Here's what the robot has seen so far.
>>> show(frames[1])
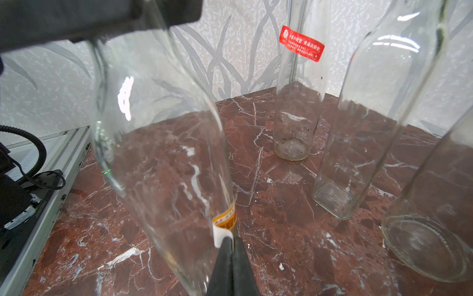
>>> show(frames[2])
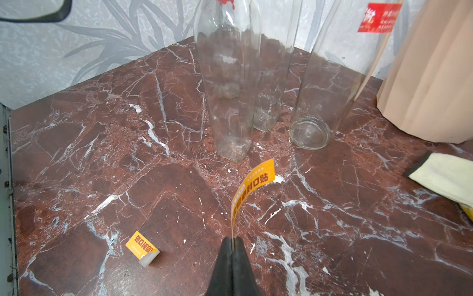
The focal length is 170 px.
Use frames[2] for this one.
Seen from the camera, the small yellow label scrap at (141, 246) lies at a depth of 22.0 cm.
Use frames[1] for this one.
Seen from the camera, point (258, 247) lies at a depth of 20.9 cm.
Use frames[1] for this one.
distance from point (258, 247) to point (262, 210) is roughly 4.9 cm
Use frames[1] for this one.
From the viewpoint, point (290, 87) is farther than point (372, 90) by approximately 10.9 cm.
